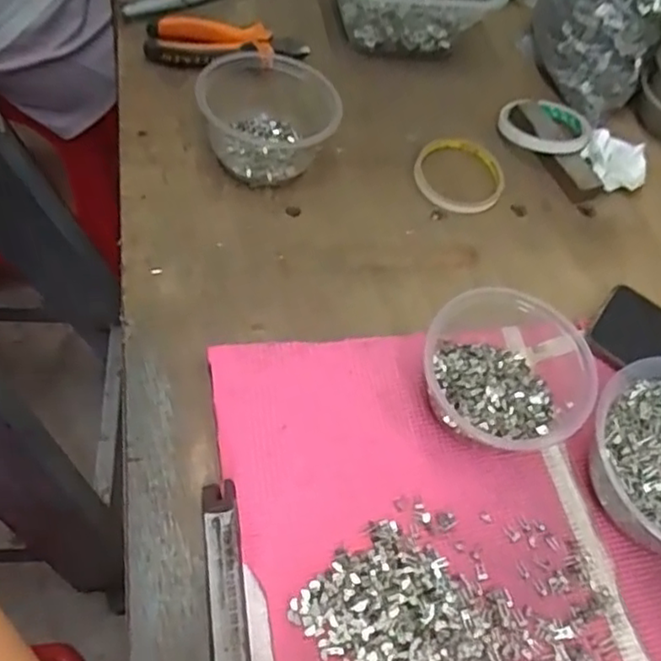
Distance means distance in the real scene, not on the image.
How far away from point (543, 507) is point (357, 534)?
0.13m

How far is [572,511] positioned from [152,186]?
15.92 inches

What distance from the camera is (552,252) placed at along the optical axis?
1.927ft

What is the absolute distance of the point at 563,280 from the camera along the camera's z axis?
57.4 cm

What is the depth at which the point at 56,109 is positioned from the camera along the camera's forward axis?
3.141 ft

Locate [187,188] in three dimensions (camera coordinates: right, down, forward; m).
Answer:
(-0.119, -0.118, 0.560)

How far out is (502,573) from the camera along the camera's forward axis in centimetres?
41.5

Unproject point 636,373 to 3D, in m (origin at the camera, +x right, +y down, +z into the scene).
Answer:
(0.206, 0.029, 0.454)

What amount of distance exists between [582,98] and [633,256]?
189 mm

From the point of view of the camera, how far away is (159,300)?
19.69 inches

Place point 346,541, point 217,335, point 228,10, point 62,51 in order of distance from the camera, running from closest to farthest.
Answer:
point 346,541 < point 217,335 < point 228,10 < point 62,51

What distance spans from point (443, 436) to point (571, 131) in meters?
0.39

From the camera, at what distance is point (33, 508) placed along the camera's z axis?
32.18 inches

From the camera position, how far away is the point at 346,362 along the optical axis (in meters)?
0.47

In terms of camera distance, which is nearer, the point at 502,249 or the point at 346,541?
the point at 346,541

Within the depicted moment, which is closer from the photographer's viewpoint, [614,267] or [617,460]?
[617,460]

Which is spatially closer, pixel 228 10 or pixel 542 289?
pixel 542 289

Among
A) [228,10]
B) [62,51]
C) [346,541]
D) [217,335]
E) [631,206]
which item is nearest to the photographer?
[346,541]

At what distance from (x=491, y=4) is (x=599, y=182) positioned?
20.7 cm

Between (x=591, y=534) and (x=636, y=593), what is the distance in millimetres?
43

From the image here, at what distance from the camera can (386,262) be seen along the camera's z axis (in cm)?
54.6

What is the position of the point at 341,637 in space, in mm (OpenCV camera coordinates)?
(6, 174, 381)

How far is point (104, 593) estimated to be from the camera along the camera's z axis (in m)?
1.01
